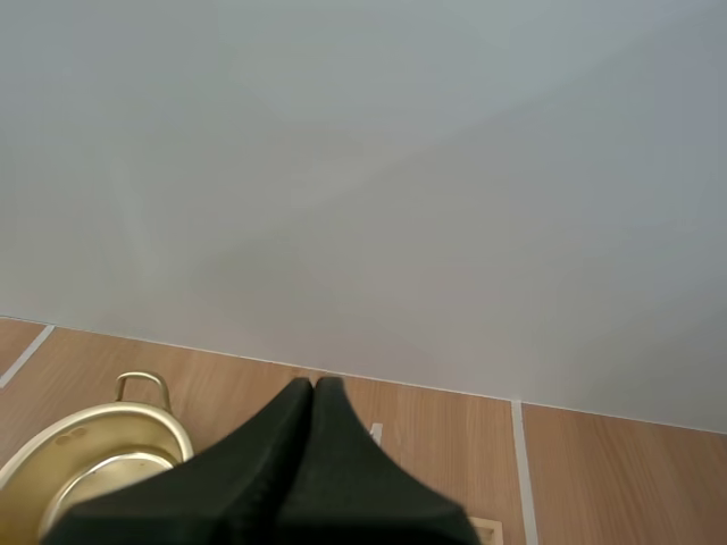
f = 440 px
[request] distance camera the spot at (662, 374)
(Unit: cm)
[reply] The depth is 45.9 centimeters.
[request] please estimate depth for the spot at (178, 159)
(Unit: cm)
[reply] 36.7 centimeters from the camera.
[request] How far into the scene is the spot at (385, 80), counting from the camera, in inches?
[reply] The spot at (385, 80) sits about 11.4 inches away.
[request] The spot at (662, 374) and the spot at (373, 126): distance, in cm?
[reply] approx 39.9 centimeters
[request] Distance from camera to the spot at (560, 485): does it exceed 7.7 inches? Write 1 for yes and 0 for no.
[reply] 1
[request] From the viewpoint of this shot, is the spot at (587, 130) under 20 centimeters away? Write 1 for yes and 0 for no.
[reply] 0
